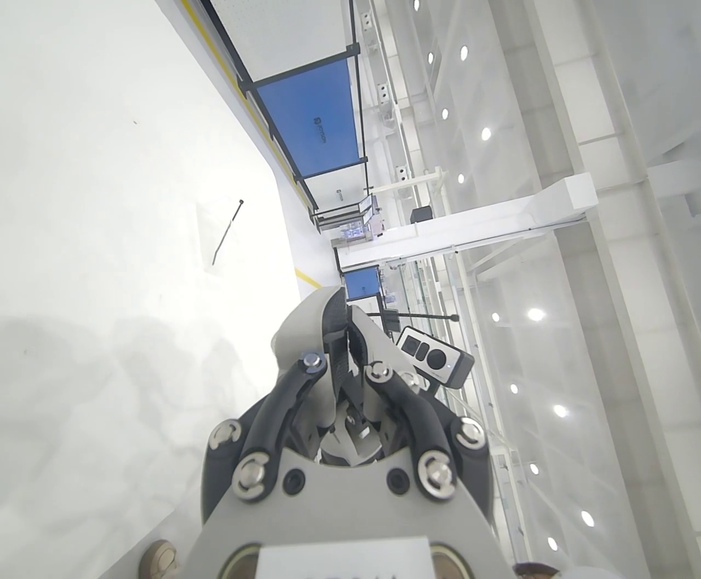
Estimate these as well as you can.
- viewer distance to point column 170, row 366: 22.9 cm
